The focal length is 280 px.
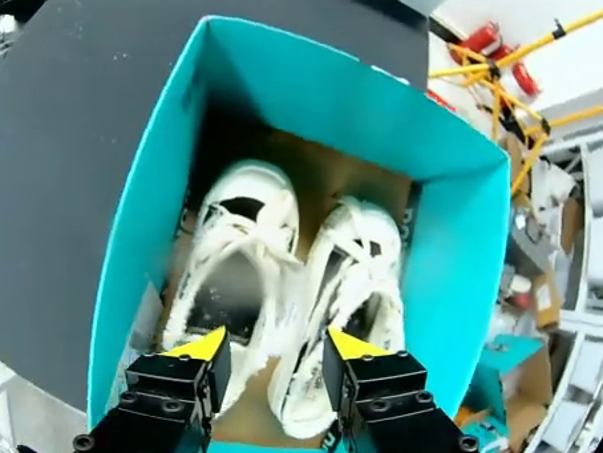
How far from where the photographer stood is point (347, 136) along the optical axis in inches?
10.88

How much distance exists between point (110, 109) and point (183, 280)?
0.23 metres

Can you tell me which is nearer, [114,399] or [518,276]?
[114,399]

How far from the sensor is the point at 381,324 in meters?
0.25

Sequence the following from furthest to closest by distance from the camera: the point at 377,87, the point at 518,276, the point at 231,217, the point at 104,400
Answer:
the point at 518,276
the point at 231,217
the point at 377,87
the point at 104,400

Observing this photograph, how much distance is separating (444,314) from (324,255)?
0.446 ft

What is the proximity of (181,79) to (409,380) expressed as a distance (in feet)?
0.62

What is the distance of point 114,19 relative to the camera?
0.25 metres

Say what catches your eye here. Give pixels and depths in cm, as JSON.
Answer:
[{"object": "teal cardboard shoebox", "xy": [140, 250], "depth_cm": 15.8}]

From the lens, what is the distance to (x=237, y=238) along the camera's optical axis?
209mm

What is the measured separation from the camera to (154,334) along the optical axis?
0.23 meters

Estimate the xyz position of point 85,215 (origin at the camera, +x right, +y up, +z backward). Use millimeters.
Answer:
(-233, 13, -239)

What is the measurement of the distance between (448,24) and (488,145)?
1.96m

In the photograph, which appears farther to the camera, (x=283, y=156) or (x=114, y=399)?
(x=283, y=156)

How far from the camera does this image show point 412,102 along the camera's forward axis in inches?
7.64

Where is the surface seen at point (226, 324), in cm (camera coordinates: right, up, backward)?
(-5.7, -7.5, -20.0)

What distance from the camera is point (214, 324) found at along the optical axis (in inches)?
7.66

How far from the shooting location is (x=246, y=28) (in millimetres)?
148
